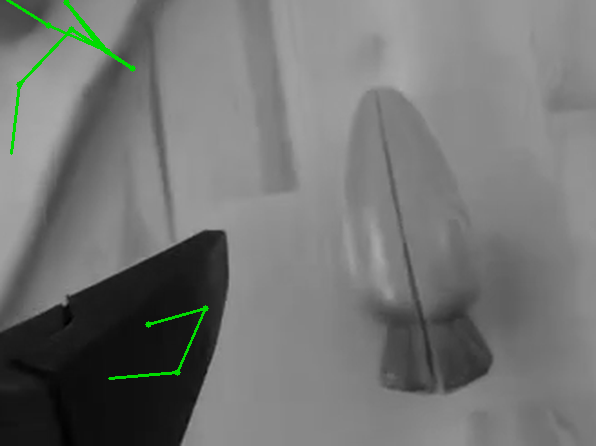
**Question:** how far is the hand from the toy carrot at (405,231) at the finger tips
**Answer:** 0.06 m.

